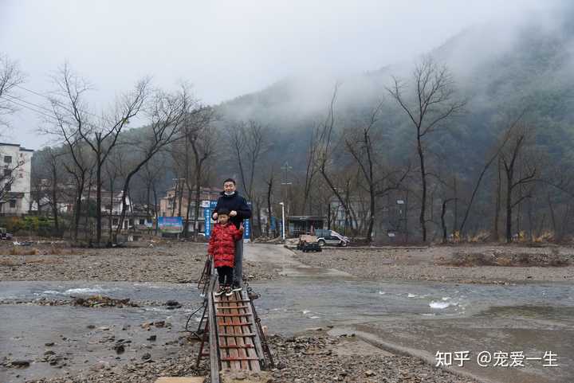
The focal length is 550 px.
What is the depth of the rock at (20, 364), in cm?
868.0
